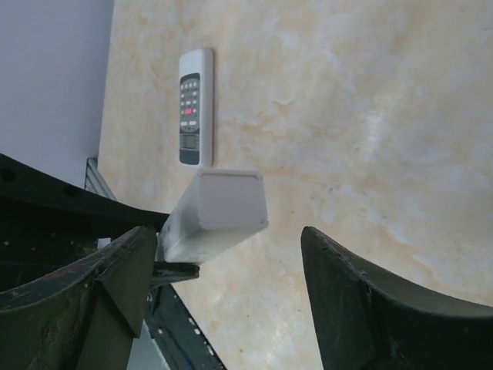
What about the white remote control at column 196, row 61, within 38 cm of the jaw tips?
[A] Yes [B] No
[A] Yes
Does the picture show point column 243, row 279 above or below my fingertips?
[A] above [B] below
[B] below
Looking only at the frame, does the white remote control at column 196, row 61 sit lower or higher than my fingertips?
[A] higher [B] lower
[A] higher
